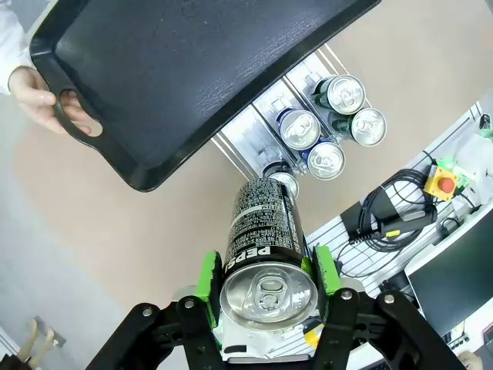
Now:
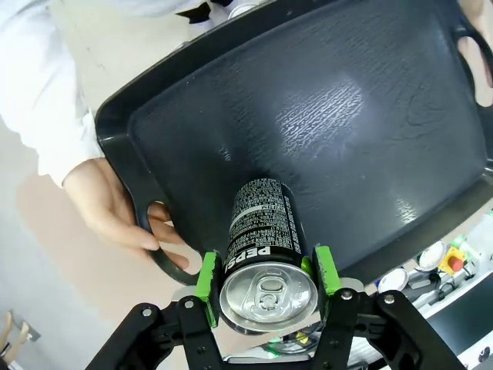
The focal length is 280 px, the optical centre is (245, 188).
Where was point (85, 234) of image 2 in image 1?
[62, 178]
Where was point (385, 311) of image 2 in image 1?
on the gripper
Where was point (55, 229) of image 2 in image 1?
[39, 180]
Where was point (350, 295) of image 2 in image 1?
on the gripper
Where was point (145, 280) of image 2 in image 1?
[112, 216]
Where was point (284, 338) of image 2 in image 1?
hidden
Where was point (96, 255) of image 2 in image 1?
[72, 197]
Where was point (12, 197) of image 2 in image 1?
[27, 201]
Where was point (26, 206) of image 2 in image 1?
[17, 166]
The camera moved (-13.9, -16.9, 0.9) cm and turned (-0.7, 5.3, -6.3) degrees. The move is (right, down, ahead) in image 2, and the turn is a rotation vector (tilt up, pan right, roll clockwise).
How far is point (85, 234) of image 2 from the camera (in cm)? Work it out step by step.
In image 1: (62, 178)
Lens distortion: too large to triangulate
Depth by eye: about 49.2 cm
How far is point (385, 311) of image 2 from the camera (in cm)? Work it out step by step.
In image 1: it moves with the camera, so can't triangulate
Depth by eye: about 8.9 cm
